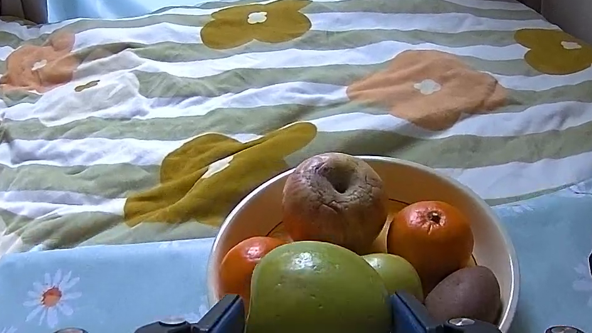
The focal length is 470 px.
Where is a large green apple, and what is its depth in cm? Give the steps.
Position in the image: (320, 315)
Endpoints: (249, 310), (389, 330)
Size in the image = √((389 - 249)² + (330 - 310)²) = 141 px
Physical size ≈ 4.2 cm
Distance from the camera = focal length · physical size / size in the image = 470 · 4.2 / 141 = 14.0 cm
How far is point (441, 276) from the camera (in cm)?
28.3
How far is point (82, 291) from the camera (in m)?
0.321
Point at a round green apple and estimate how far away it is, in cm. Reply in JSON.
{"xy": [396, 270], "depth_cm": 25.6}
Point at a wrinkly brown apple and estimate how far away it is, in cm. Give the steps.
Position in the image: (333, 196)
Endpoints: (283, 189), (386, 210)
Size in the image = √((386 - 283)² + (210 - 189)²) = 105 px
Physical size ≈ 6.7 cm
Distance from the camera = focal length · physical size / size in the image = 470 · 6.7 / 105 = 30.0 cm
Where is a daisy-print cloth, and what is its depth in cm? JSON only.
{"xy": [553, 236], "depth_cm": 33.5}
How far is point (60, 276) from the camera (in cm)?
33.0
